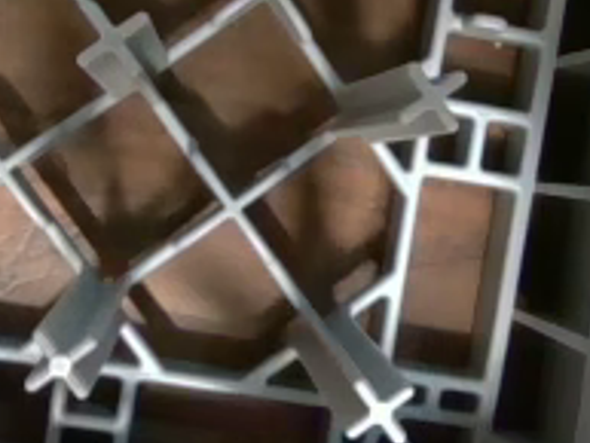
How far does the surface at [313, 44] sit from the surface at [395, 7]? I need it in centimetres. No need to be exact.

3 cm.

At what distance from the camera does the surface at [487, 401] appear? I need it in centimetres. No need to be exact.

25 cm.

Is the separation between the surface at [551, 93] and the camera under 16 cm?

No.

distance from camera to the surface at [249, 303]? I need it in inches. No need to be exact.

10 in.

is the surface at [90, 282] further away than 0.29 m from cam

No.

